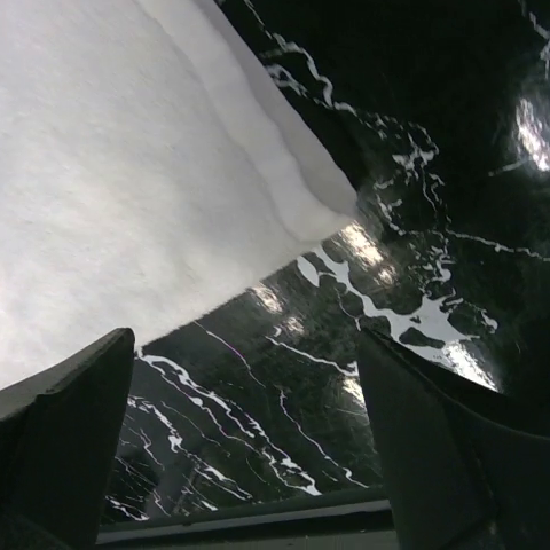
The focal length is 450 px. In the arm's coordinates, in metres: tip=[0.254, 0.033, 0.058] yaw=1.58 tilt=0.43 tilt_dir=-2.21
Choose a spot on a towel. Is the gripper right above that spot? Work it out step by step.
Towel: pixel (99, 169)
Going straight down, the gripper lands at: (282, 269)
Gap right in the picture ≈ -0.076 m
Gap up in the picture ≈ 0.037 m
Picture right, in the arm's axes = (cos(yaw), sin(yaw)) = (cos(1.58), sin(1.58)) = (-0.009, 1.000)
Picture up, in the arm's axes = (-sin(yaw), cos(yaw)) = (-1.000, -0.009)
Move = gap right * picture right + gap up * picture up = -0.076 * (-0.009, 1.000) + 0.037 * (-1.000, -0.009) = (-0.036, -0.076) m
Target = tip + move = (0.254, 0.033) + (-0.036, -0.076) = (0.218, -0.043) m
Length of the move = sqrt((-0.036)^2 + (-0.076)^2) = 0.084 m
Lined up (within 0.02 m)? 0.084 >= 0.02, so no
